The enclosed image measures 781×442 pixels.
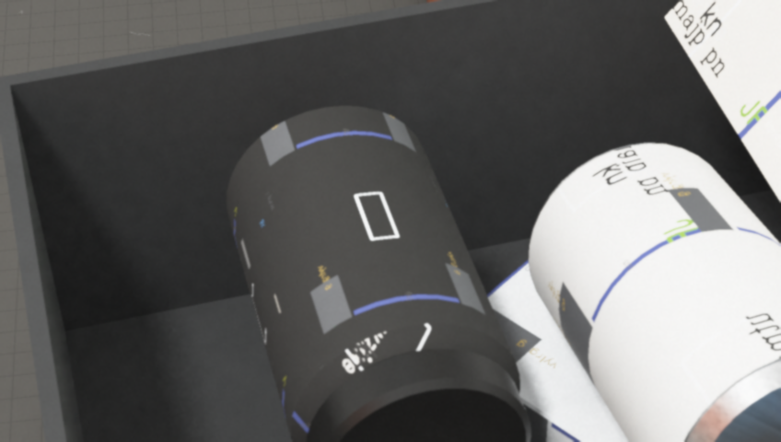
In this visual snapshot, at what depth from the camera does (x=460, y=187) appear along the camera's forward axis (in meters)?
0.632

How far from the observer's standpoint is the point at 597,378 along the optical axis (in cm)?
47.0

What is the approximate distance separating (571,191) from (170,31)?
314mm

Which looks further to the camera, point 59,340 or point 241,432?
point 241,432

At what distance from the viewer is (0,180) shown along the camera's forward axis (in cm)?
69.5

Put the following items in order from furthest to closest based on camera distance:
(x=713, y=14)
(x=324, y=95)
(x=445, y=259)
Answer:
(x=324, y=95)
(x=713, y=14)
(x=445, y=259)

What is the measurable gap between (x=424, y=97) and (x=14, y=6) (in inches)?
10.43

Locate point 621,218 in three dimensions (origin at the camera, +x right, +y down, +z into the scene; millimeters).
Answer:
(65, -1, 479)

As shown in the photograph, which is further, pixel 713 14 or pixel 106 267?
pixel 106 267

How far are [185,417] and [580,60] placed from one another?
18.8 cm

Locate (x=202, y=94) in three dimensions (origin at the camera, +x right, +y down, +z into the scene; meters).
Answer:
(-0.063, -0.042, 0.572)

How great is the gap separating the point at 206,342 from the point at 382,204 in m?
0.151

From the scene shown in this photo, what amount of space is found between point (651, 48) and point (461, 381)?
0.204m

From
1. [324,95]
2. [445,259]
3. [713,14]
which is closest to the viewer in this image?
[445,259]

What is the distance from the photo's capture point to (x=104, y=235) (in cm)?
60.3

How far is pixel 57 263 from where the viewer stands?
60.6cm

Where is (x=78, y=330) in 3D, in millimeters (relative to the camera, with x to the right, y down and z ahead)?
(-115, 40, 630)

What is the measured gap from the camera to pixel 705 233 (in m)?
0.461

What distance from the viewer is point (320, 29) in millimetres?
567

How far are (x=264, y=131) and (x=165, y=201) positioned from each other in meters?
0.044

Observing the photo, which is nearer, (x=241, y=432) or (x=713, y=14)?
(x=713, y=14)

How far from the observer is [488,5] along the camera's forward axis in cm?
57.7

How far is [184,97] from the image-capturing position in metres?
0.571
